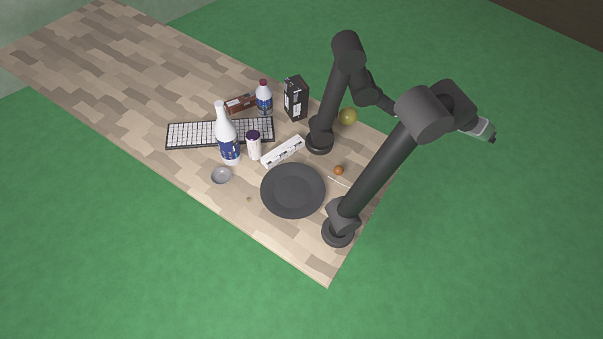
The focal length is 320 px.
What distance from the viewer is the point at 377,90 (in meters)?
1.055

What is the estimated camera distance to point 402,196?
2.241 metres

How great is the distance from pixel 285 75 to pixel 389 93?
0.913m

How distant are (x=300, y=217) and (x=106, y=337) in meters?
1.376

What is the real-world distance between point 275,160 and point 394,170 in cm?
55.8

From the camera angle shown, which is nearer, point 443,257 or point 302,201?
point 302,201

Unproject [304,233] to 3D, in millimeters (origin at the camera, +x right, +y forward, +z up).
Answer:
(10, 1117, -222)

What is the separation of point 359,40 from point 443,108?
41.3 cm

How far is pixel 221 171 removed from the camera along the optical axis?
1231 millimetres

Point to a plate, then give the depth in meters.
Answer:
[293,190], 1.203 meters

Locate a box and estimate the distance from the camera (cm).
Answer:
(240, 103), 138.5 cm

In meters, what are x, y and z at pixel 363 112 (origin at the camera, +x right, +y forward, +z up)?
(0.509, 2.651, 0.465)

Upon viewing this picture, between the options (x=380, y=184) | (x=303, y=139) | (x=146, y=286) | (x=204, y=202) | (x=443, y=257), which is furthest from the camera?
(x=443, y=257)

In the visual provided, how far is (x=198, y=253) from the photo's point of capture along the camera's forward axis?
1.966m

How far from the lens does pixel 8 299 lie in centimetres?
178.6

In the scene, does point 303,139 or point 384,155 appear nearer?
point 384,155

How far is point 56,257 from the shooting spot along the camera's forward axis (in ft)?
6.302

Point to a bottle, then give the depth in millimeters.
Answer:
(264,99), 1303 millimeters

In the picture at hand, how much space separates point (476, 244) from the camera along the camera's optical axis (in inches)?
81.49

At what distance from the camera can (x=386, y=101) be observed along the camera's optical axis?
114.8 centimetres
